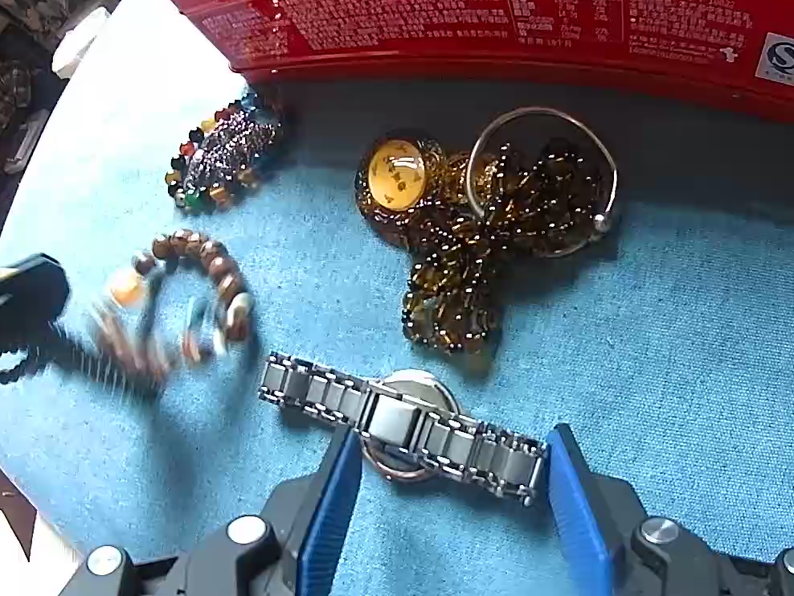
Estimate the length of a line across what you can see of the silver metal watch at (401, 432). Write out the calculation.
True size ≈ 3.1 cm
Edges: (392, 479), (413, 371)
Size in the image = √((413 - 392)² + (479 - 371)²) = 110 px
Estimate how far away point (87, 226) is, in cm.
21.9
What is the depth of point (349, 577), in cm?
13.0
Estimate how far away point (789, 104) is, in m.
0.119
